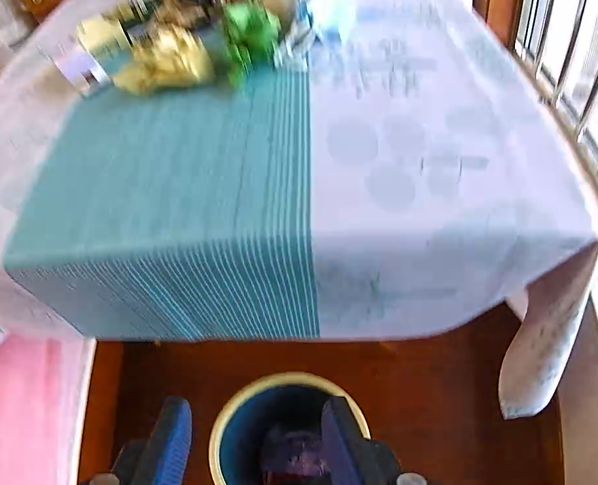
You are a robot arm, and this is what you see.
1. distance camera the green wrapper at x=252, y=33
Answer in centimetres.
28.6 cm
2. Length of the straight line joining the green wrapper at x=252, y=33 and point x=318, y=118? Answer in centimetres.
9.6 cm
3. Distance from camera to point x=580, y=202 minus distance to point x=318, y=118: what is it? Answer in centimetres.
-5.7 cm
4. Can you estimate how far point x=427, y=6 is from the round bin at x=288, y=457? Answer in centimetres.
75.0 cm
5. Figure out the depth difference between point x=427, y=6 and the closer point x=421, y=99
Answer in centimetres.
8.8 cm
